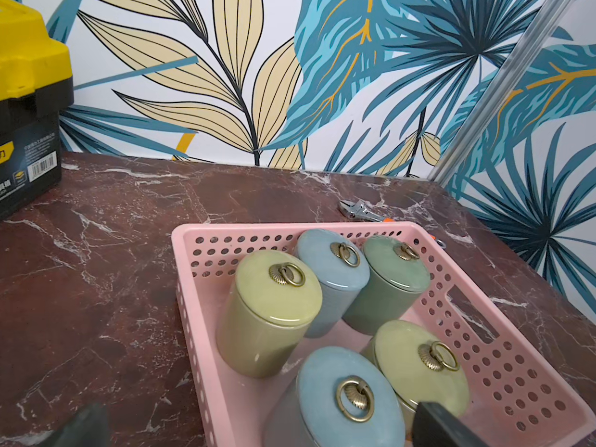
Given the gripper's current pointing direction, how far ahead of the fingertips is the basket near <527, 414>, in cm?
Along the tool axis, the basket near <527, 414> sits beyond the tool tip by 15.3 cm.
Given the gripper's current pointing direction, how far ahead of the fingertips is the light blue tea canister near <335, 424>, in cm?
Along the tool axis, the light blue tea canister near <335, 424> sits beyond the tool tip by 6.8 cm.
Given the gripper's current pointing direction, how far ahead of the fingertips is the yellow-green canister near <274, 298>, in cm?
Along the tool axis, the yellow-green canister near <274, 298> sits beyond the tool tip by 14.9 cm.
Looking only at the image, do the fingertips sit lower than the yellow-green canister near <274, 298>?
Yes.
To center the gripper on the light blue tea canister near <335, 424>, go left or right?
In this image, the light blue tea canister near <335, 424> sits on the gripper's right.
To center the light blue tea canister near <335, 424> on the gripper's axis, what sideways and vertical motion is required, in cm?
To center the light blue tea canister near <335, 424> on the tool axis, the gripper moves 4.7 cm to the right and 10.3 cm down.
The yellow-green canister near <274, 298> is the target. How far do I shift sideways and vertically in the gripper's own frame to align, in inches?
The in-plane displacement from the gripper axis to the yellow-green canister near <274, 298> amounts to 0.5 in to the right and 2.9 in down.
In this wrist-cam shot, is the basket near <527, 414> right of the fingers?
yes
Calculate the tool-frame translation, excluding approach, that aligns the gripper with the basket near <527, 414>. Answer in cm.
The alignment correction needed for the basket near <527, 414> in the end effector's frame is 27.3 cm to the right and 21.4 cm down.
